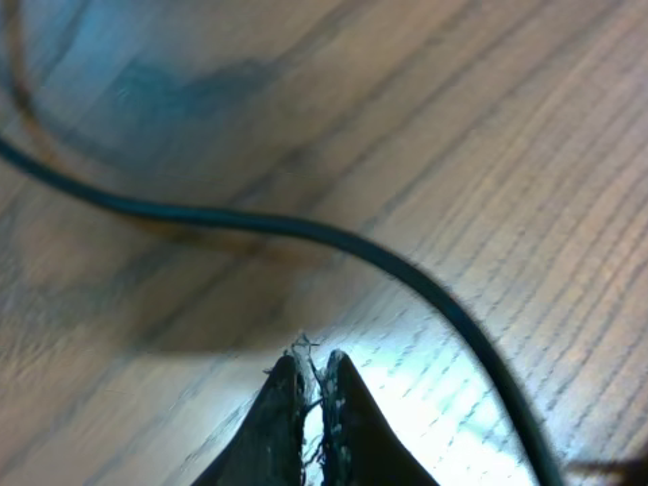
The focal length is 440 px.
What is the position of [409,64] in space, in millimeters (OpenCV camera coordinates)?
(26, -53, 132)

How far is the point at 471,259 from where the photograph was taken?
0.450ft

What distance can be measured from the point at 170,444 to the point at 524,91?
0.153 metres

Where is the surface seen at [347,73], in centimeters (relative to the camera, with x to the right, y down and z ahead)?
(0.7, -5.0, 13.0)

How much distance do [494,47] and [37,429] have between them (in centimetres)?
18.1

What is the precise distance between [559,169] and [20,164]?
162 mm

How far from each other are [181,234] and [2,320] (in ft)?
0.196

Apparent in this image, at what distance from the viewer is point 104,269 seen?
0.419 feet

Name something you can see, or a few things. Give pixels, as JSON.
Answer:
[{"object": "thin black cable", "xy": [284, 224]}]

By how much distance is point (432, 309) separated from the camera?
137 millimetres

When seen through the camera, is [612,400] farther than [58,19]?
Yes

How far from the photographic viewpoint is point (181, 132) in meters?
0.127

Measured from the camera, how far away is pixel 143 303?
5.09 inches

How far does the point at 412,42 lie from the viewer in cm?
13.1

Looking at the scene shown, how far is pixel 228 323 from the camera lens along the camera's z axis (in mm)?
132

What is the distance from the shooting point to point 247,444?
0.064 meters
